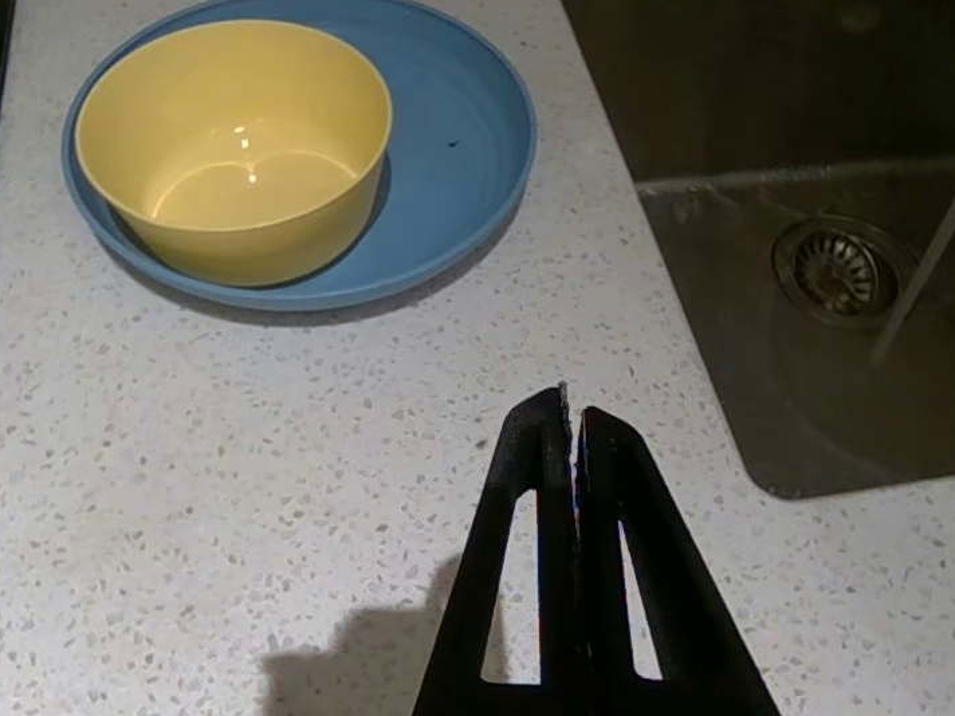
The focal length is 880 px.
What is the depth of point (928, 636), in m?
0.289
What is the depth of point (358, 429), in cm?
31.7
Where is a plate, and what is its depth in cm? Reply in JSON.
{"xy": [462, 142], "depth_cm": 38.3}
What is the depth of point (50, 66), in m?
0.404
